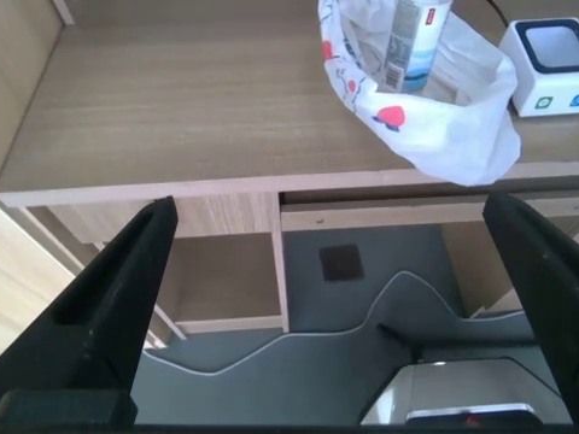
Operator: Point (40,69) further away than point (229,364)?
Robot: no
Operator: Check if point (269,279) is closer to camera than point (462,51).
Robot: no
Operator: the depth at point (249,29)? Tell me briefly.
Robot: About 596mm.
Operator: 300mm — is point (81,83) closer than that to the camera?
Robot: no
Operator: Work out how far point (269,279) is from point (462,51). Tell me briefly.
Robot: roughly 648mm
